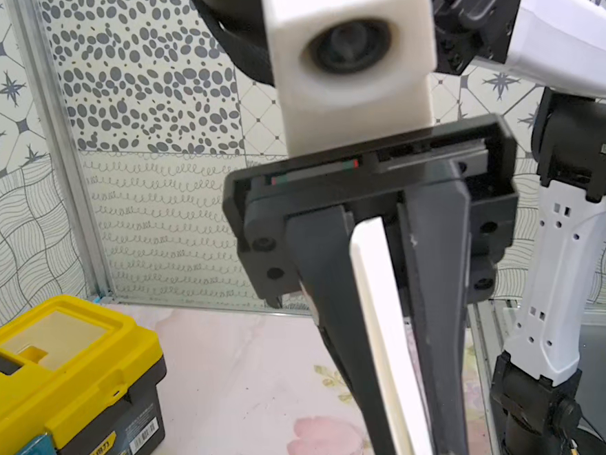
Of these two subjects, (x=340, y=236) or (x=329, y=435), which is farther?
(x=329, y=435)

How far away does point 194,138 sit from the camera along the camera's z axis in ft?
2.731

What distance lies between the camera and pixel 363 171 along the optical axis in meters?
0.150

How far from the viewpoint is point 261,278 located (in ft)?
0.571

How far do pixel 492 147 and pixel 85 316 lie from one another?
551 mm

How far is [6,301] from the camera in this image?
0.796 meters

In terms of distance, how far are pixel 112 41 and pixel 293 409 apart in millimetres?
619

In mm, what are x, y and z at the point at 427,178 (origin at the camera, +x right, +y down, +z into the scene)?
(39, -14, 141)

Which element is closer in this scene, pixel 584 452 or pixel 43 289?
pixel 584 452

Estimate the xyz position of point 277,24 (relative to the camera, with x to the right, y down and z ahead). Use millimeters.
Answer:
(-4, -34, 83)

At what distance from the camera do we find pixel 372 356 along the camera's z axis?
123 mm

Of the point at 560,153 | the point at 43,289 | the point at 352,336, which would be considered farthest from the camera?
the point at 43,289

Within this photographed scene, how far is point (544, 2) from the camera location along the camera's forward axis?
277 millimetres

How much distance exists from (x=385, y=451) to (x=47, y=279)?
2.963 feet

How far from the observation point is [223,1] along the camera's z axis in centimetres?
17.9

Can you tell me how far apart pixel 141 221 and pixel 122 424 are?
450 millimetres

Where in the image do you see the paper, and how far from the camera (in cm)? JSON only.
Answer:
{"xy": [390, 333], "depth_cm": 11.8}

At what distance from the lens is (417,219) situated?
13.5cm
